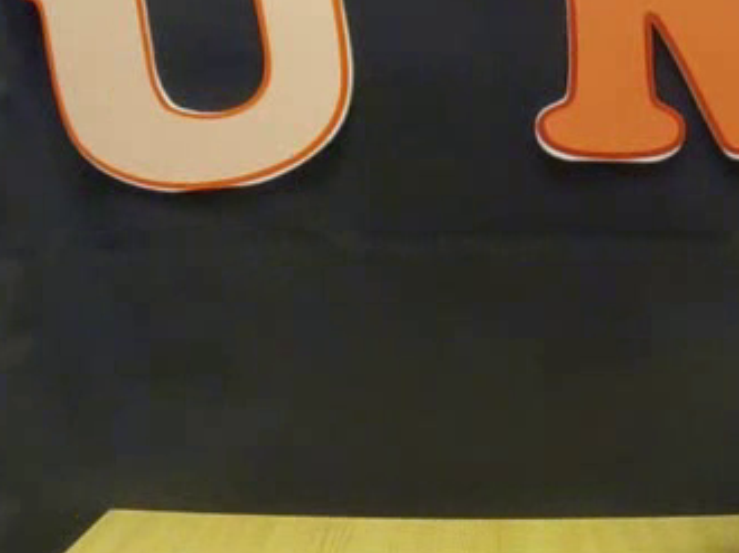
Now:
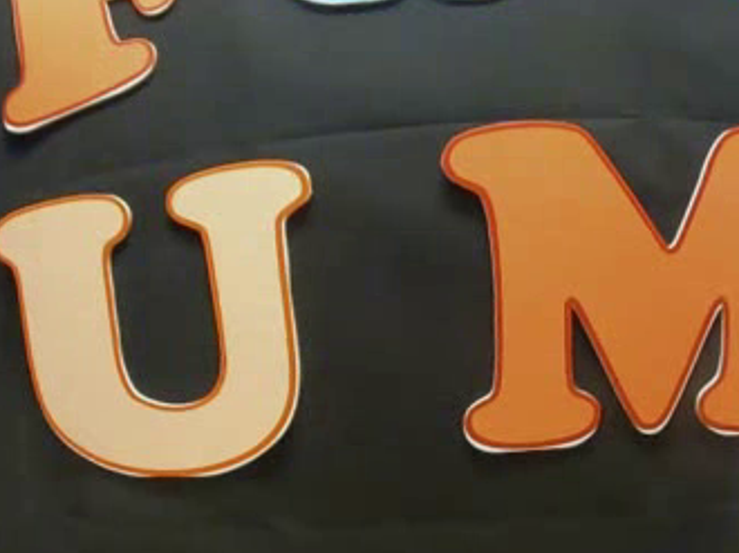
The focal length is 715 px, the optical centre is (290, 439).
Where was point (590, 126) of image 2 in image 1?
out of view
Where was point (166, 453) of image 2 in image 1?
[205, 163]
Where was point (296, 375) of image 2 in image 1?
[349, 75]
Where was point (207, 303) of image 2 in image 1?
[249, 10]
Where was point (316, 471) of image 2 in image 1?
[371, 176]
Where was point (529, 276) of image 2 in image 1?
out of view
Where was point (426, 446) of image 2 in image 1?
[494, 150]
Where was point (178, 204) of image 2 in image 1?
out of view
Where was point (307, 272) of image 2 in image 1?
out of view
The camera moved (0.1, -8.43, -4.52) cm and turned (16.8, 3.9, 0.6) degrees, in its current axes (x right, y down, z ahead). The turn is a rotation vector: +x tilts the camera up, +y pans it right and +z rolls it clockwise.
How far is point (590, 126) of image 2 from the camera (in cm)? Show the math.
Same point in image 1: out of view, so can't triangulate
Depth ≈ 44.5 cm
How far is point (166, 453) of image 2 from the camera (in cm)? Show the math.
Same point in image 1: (205, 163)
Lens distortion: too large to triangulate
Depth ≈ 56.1 cm
